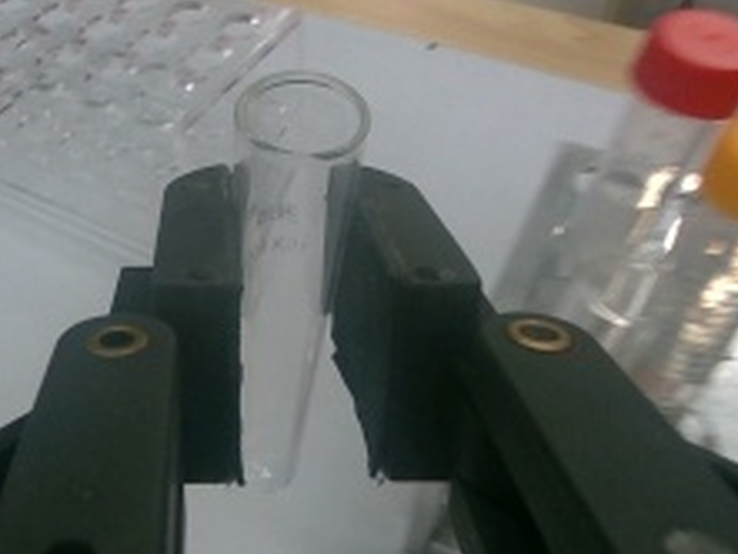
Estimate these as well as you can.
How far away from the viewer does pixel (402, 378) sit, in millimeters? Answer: 83 mm
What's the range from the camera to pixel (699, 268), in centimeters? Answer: 14.8 cm
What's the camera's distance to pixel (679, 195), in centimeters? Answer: 16.7 cm
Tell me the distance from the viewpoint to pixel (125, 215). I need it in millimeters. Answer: 274 mm
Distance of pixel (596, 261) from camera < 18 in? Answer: yes
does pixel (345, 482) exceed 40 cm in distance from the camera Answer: no
